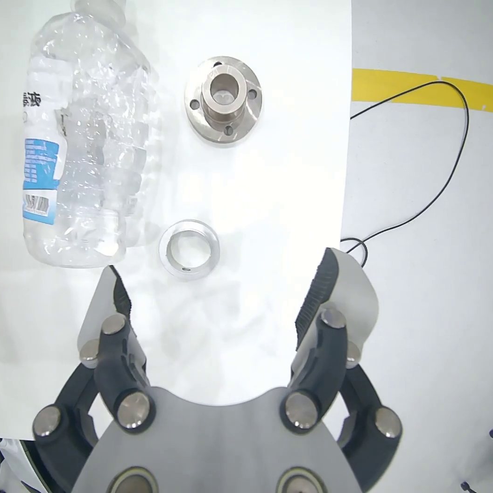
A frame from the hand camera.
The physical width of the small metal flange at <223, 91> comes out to 5.8 cm.
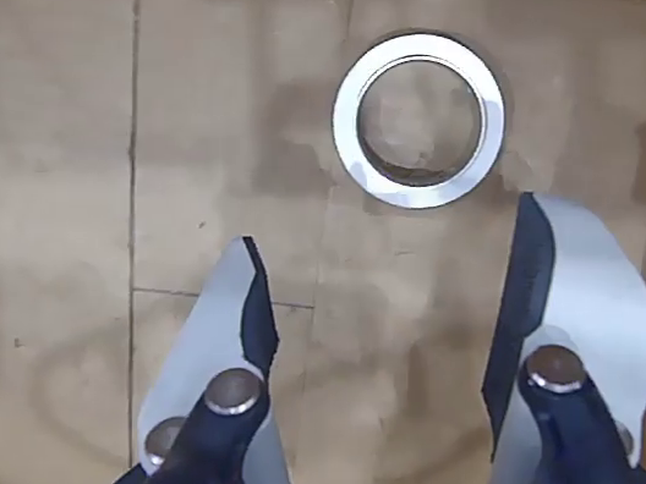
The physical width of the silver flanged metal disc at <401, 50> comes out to 5.4 cm.
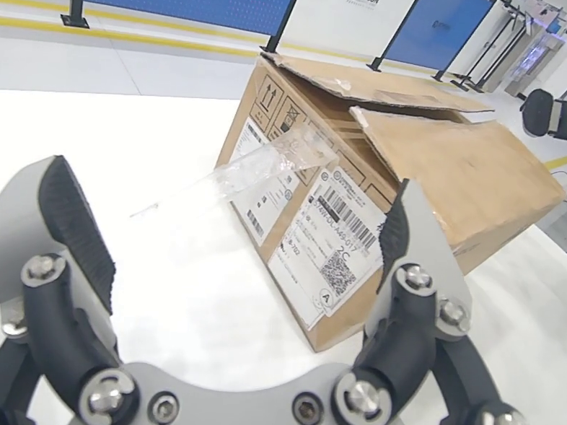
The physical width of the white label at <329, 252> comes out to 7.9 cm.
